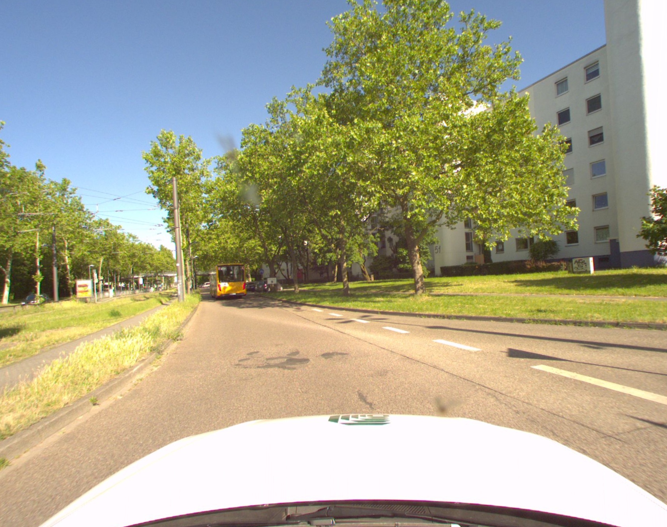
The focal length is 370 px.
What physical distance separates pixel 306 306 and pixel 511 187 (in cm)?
1214

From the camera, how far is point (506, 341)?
25.2 ft

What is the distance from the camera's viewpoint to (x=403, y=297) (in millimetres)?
20080

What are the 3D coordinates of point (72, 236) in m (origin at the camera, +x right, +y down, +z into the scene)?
(-29.08, -2.93, 43.47)

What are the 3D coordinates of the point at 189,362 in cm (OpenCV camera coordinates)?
(-282, 192, 744)

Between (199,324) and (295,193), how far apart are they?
9.40m

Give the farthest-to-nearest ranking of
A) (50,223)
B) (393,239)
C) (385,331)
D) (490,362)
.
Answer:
(393,239)
(50,223)
(385,331)
(490,362)

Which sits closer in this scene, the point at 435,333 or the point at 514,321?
the point at 435,333

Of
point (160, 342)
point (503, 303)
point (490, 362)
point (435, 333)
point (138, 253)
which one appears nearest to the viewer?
point (490, 362)

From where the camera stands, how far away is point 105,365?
643 centimetres

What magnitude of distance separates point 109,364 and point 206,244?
184 feet

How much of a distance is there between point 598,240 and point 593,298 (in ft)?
68.0

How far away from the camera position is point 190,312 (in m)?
18.5

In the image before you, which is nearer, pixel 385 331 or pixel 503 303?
pixel 385 331

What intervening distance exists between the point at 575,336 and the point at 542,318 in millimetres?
2588

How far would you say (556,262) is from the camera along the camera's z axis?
28.9 metres

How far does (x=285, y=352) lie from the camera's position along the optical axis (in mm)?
7892

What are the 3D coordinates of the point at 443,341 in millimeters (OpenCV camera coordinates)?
(2448, 1707, 8067)

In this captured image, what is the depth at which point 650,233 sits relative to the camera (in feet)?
52.4

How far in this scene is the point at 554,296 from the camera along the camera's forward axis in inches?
608

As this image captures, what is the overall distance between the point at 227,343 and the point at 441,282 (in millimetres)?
23503

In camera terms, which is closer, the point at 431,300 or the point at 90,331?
the point at 90,331

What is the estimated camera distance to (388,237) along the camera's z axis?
52.5 metres
